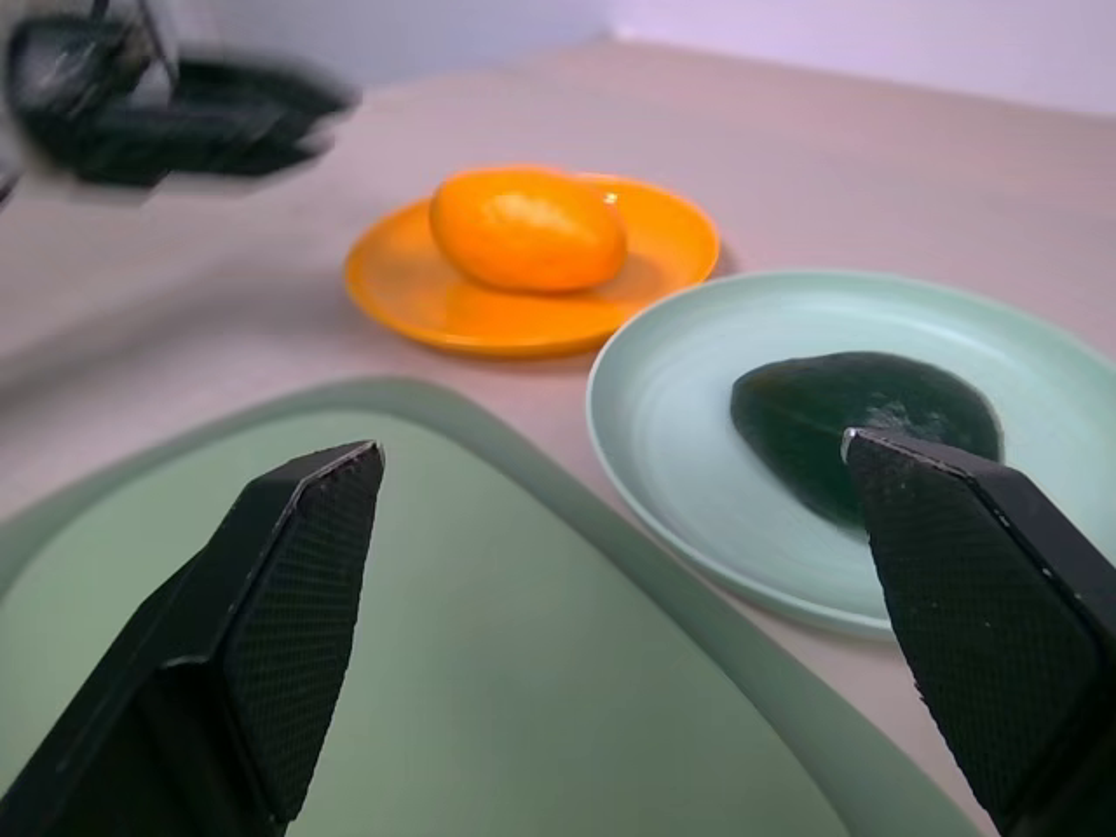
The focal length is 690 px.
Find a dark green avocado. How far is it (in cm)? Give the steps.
Position in the image: (796, 405)
Endpoints: (767, 466), (956, 378)
Size in pixels = √((956 - 767)² + (466 - 378)²) = 208 px
Real size ≈ 7.3 cm
Distance = focal length · real size / size in pixels = 690 · 7.3 / 208 = 24.2 cm
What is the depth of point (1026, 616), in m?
0.065
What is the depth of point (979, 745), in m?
0.071
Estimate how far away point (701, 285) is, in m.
0.312
